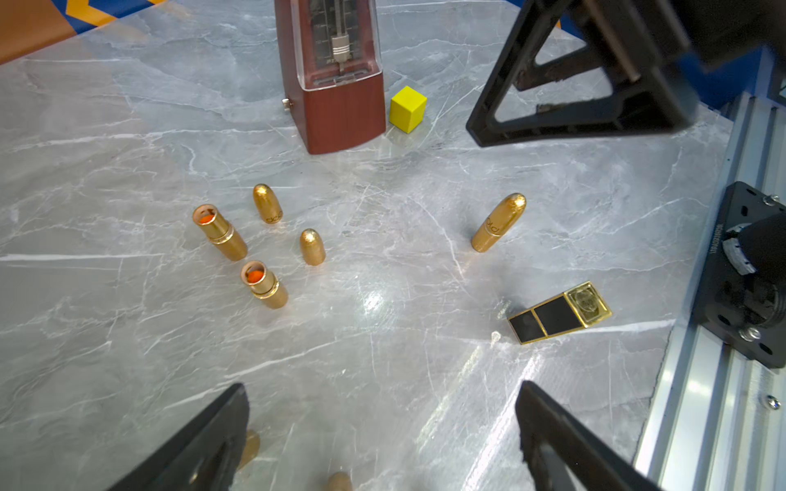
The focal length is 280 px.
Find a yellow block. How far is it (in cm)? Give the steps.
Pixel: (407, 103)
Endpoints: (391, 99), (422, 119)
Size in pixels = √((422 - 391)² + (119 - 99)²) = 37 px
True size ≈ 4.0 cm
Distance = focal length × true size / size in pixels = 280 × 4.0 / 37 = 30.3 cm
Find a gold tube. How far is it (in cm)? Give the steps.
Pixel: (266, 200)
Endpoints: (258, 184), (275, 223)
Size in pixels = √((275 - 258)² + (223 - 184)²) = 43 px
True size ≈ 3.8 cm
Distance = focal length × true size / size in pixels = 280 × 3.8 / 43 = 24.7 cm
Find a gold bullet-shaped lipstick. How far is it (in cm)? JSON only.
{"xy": [509, 210], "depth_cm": 20.9}
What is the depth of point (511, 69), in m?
0.11
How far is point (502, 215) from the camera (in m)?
0.22
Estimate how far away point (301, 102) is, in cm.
25.8
